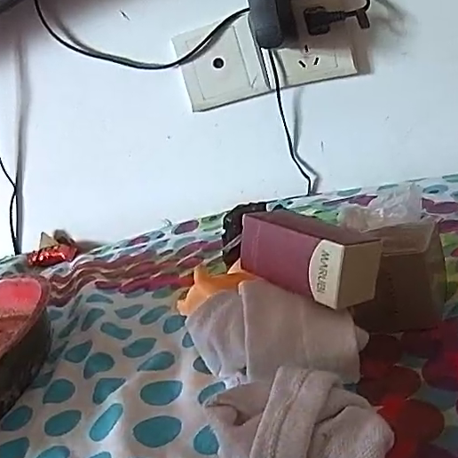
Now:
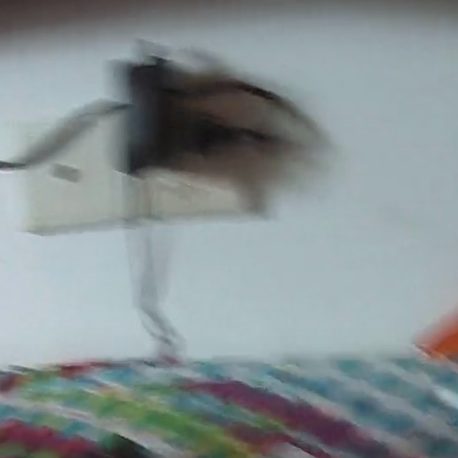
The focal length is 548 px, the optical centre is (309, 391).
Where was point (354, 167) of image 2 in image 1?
[429, 29]
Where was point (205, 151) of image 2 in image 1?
[315, 33]
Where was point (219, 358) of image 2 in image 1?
[354, 188]
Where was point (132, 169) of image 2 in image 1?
[266, 52]
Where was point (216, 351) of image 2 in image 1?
[351, 184]
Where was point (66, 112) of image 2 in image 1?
[210, 21]
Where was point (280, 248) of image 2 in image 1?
[387, 95]
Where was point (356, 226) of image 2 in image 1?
[440, 72]
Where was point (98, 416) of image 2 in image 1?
hidden
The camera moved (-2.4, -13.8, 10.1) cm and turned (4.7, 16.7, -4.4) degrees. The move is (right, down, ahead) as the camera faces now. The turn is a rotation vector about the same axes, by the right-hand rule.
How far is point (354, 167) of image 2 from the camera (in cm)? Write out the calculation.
Match in image 1: (429, 29)
Lens distortion: too large to triangulate
Depth ~ 35.8 cm
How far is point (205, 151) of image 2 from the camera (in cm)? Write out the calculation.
Match in image 1: (315, 33)
Lens distortion: too large to triangulate
Depth ~ 33.1 cm
